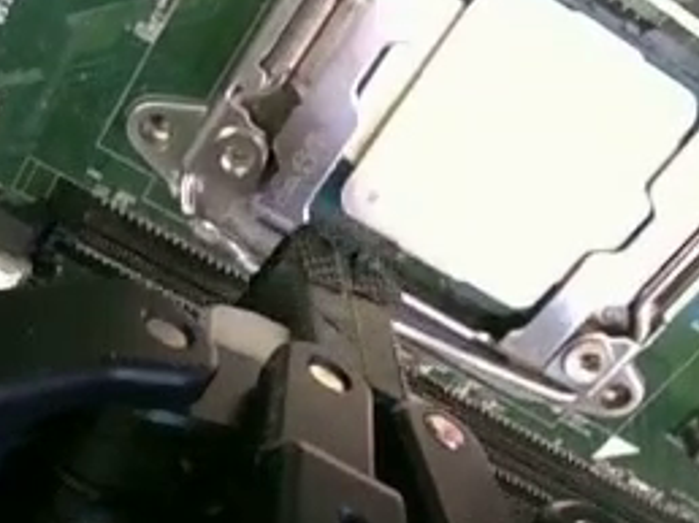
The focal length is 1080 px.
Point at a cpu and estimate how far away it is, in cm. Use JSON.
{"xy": [535, 134], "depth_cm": 15.9}
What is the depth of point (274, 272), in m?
0.155
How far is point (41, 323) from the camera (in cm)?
10.2
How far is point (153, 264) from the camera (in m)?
0.180
